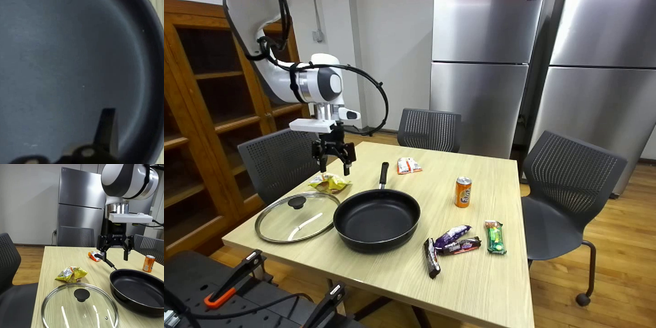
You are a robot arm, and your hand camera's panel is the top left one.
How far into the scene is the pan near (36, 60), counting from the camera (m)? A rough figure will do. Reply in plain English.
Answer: The camera is separated from the pan near (36, 60) by 0.35 m.
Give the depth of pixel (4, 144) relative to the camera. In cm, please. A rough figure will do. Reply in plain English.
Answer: From the viewpoint of this photo, pixel (4, 144) is 37 cm away.
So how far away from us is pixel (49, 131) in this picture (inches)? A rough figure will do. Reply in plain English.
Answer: Measured from the camera, pixel (49, 131) is 14 in away.
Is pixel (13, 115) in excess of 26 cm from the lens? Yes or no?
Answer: Yes
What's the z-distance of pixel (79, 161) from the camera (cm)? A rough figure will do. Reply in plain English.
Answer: Relative to the camera, pixel (79, 161) sits at a depth of 11 cm.
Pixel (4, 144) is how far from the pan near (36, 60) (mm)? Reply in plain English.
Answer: The distance from the pan near (36, 60) to pixel (4, 144) is 100 mm.
